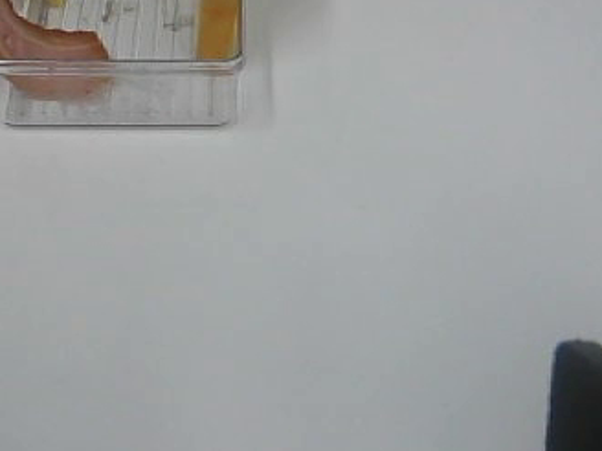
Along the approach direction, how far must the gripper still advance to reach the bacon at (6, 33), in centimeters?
Approx. 34.9 centimeters.

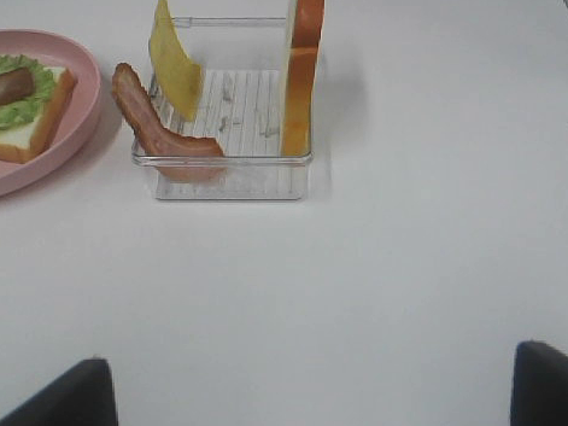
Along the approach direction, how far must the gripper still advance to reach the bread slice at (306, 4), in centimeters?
Approx. 33.5 centimeters.

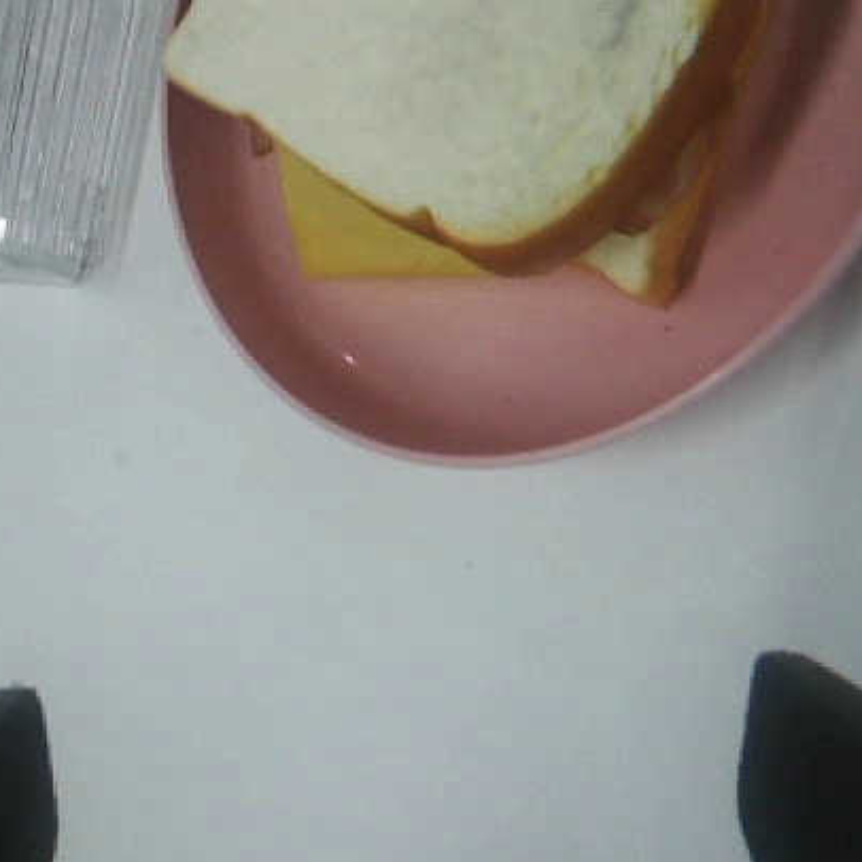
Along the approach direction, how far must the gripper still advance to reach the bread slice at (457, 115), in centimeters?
Approx. 14.3 centimeters.

